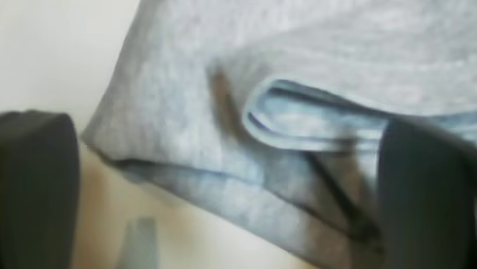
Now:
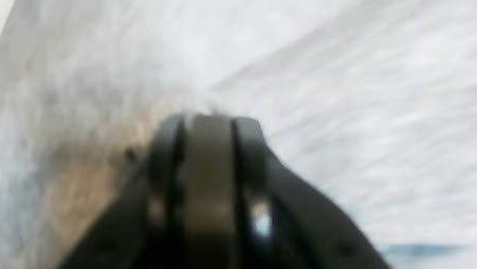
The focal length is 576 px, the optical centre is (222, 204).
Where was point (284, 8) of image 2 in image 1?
out of view
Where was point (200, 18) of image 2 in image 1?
out of view
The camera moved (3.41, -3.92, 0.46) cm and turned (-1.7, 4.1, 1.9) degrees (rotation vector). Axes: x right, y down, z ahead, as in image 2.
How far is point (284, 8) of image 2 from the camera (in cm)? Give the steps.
Match in image 1: out of view, so can't triangulate
Depth by eye ≈ 14.2 cm
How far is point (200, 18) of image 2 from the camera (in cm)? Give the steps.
Match in image 1: out of view, so can't triangulate
Depth by eye ≈ 14.5 cm
